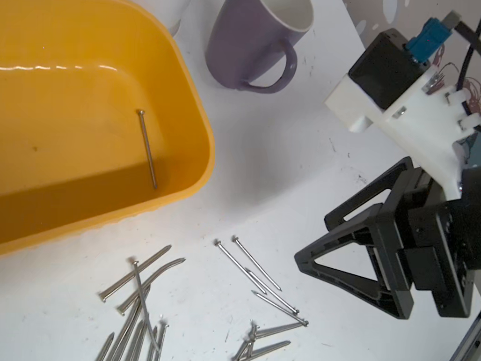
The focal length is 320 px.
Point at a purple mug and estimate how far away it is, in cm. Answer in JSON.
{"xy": [266, 14], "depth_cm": 28.6}
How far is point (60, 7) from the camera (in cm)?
23.3
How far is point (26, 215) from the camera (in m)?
0.23
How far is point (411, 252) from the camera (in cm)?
16.6
